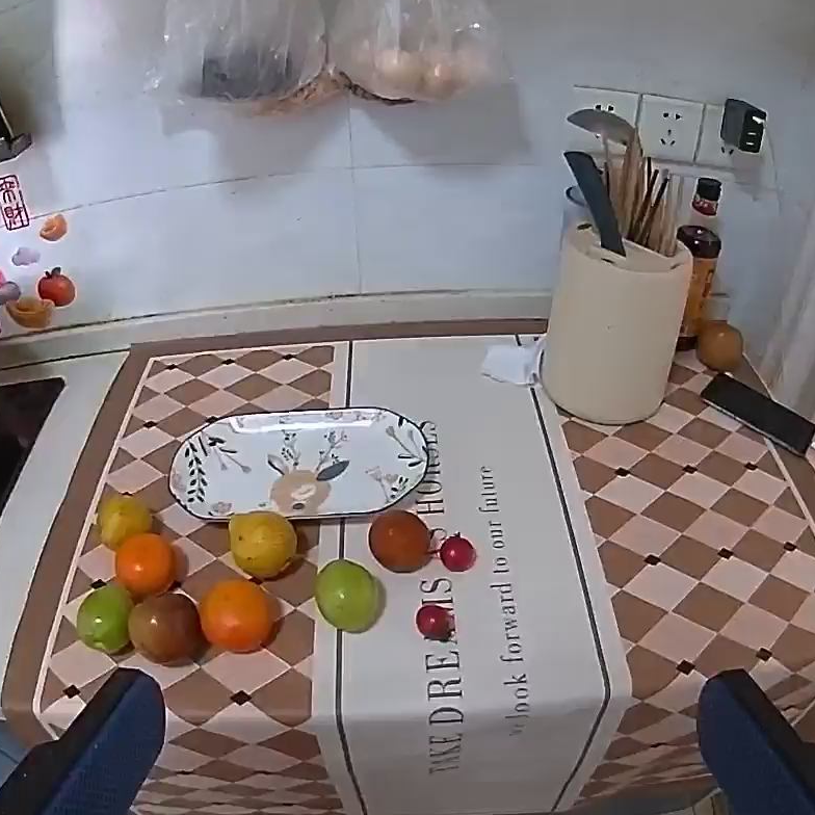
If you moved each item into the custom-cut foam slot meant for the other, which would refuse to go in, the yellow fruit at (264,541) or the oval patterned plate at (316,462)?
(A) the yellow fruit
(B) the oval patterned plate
(B)
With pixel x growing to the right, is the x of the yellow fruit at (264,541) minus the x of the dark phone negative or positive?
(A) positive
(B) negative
(B)
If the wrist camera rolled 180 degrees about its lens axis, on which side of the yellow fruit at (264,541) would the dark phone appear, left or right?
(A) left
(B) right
(A)
